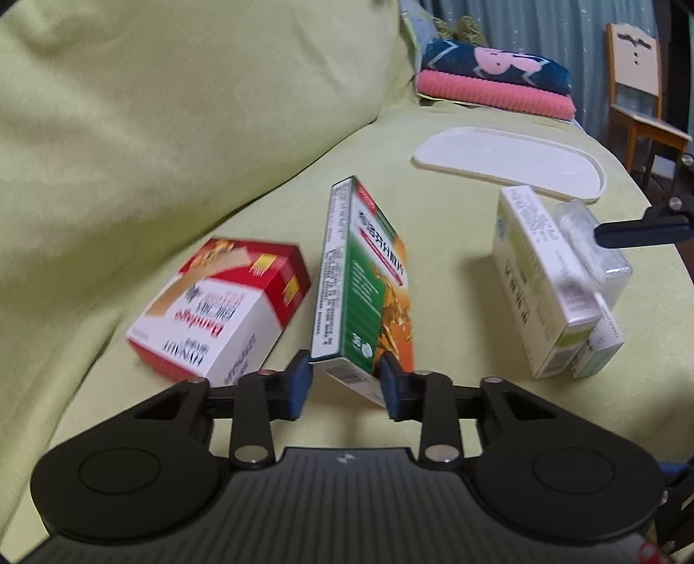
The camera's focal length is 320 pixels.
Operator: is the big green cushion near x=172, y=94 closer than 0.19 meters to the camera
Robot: no
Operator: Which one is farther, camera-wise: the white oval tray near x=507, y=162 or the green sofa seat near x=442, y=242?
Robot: the white oval tray
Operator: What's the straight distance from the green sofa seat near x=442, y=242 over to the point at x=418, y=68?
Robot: 0.850 meters
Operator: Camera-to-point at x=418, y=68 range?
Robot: 0.848 meters
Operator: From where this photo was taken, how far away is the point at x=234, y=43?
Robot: 0.315 meters
